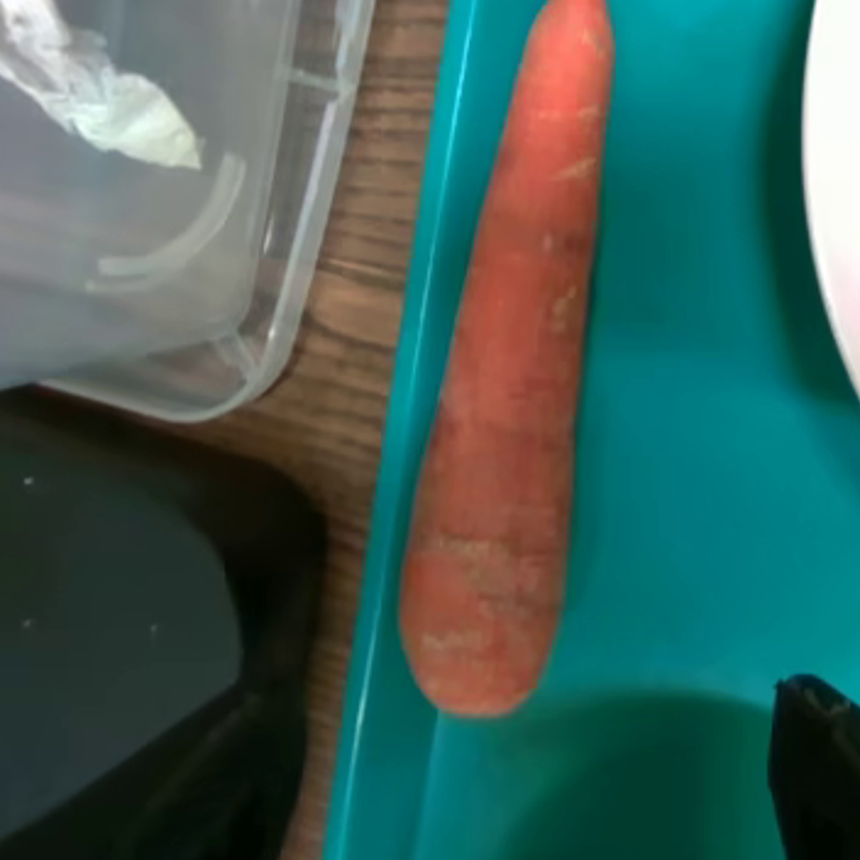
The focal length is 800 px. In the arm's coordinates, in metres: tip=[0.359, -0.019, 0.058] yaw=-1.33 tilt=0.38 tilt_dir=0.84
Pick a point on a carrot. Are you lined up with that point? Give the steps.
Carrot: pixel (492, 511)
Going straight down, the gripper lands at: (603, 559)
Gap right in the picture ≈ -0.015 m
Gap up in the picture ≈ 0.014 m
Picture right, in the arm's axes = (cos(yaw), sin(yaw)) = (cos(-1.33), sin(-1.33)) = (0.238, -0.971)
Picture up, in the arm's axes = (-sin(yaw), cos(yaw)) = (0.971, 0.238)
Move = gap right × picture right + gap up × picture up = -0.015 × (0.238, -0.971) + 0.014 × (0.971, 0.238) = (0.010, 0.018) m
New position = tip + move = (0.359, -0.019) + (0.010, 0.018) = (0.369, -0.001) m
Length of the move = √(0.010² + 0.018²) = 0.021 m
Lined up (within 0.02 m)? 0.021 ≥ 0.02, so no
